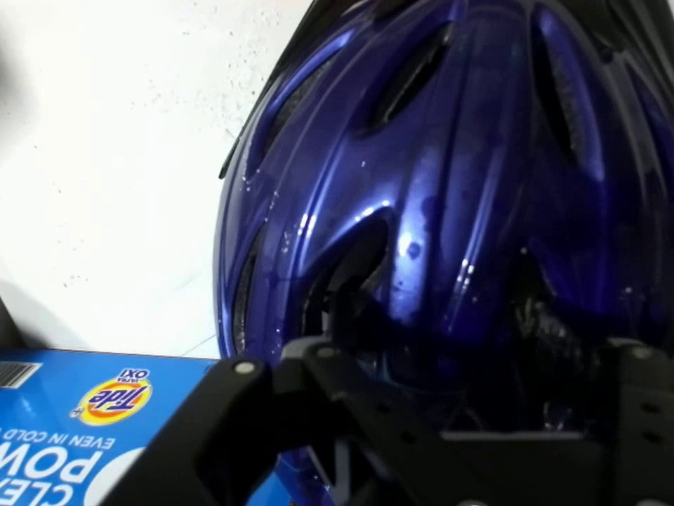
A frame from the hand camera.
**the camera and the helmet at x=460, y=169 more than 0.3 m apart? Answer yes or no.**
No.

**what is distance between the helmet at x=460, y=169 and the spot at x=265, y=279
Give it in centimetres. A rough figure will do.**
It comes to 7 cm.

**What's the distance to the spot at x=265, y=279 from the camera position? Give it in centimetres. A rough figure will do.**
Around 16 cm.

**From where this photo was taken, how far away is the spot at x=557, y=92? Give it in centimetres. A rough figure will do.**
Looks like 14 cm.

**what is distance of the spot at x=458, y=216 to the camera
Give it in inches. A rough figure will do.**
The spot at x=458, y=216 sits about 5 in away.

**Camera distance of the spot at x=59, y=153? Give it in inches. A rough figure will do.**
Somewhere near 13 in.

